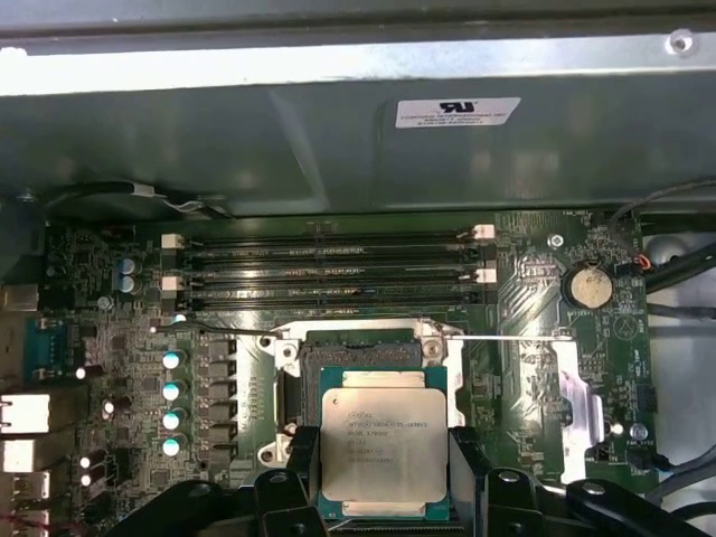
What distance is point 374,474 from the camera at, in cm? 15.1 cm.
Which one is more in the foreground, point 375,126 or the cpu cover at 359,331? Looks like point 375,126.
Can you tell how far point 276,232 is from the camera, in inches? Roughly 8.8 in from the viewpoint.
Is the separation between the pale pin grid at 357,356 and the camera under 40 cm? yep
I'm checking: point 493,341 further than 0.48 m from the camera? nope
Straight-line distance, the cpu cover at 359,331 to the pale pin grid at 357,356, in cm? It comes to 1.2 cm.
